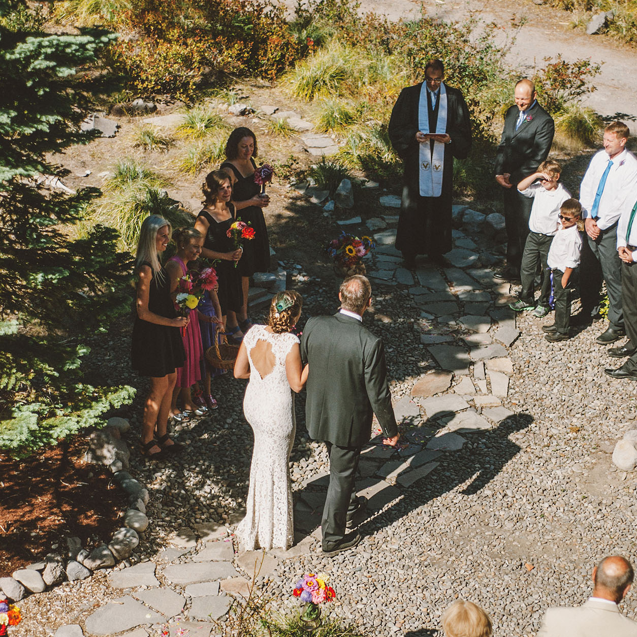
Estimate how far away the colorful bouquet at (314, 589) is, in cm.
543.8
